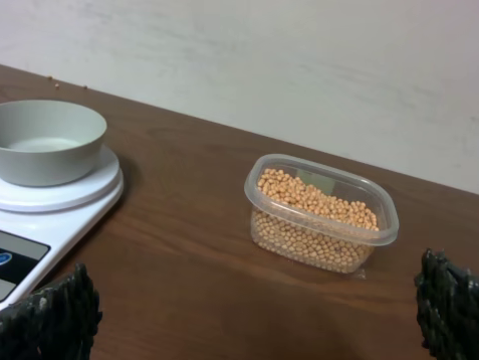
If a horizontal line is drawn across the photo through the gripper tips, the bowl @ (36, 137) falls above it.
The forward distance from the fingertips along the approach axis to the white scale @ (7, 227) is 16.3 centimetres.
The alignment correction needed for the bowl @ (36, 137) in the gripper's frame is 24.1 centimetres left and 3.9 centimetres down.
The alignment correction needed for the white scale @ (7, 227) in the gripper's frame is 21.0 centimetres left and 8.5 centimetres down.
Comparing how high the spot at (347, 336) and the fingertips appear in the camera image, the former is lower.
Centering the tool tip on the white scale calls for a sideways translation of 21.0 centimetres left.
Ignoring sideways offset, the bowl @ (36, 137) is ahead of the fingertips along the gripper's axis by 27.6 centimetres.
